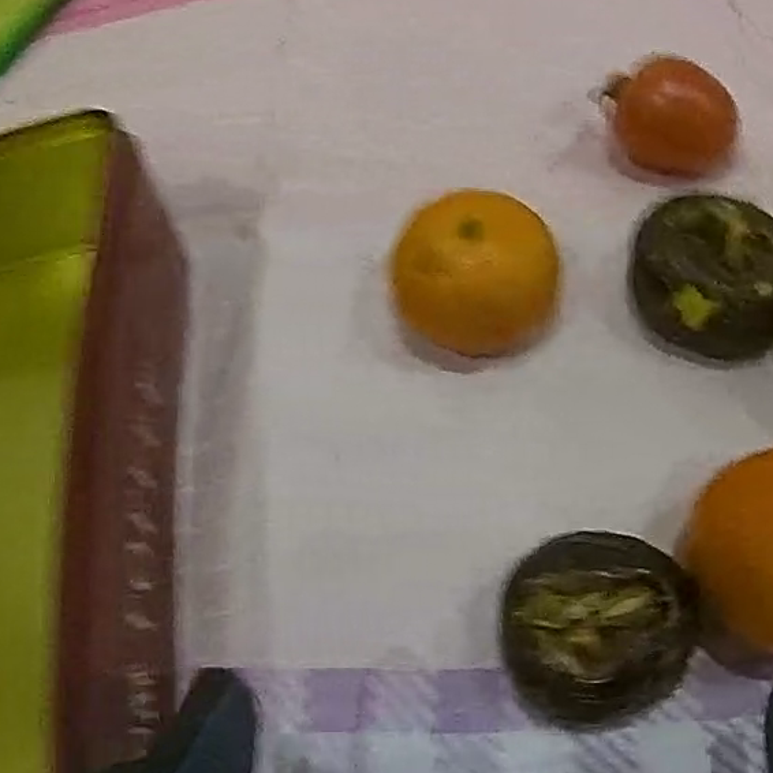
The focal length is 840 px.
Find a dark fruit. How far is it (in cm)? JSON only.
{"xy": [600, 624], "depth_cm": 14.2}
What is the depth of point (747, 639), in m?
0.14
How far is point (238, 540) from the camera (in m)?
0.17
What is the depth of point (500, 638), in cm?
16.2
